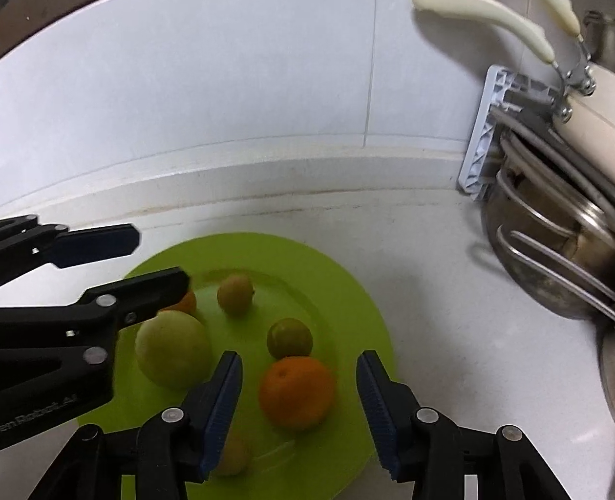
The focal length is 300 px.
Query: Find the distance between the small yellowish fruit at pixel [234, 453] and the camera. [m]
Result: 0.126 meters
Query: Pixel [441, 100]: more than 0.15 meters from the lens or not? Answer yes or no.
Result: yes
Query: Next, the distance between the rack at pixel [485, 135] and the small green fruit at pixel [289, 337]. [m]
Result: 0.280 meters
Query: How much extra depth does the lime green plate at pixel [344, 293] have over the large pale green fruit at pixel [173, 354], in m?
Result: 0.059 meters
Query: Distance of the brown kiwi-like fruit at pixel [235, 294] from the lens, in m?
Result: 0.198 meters
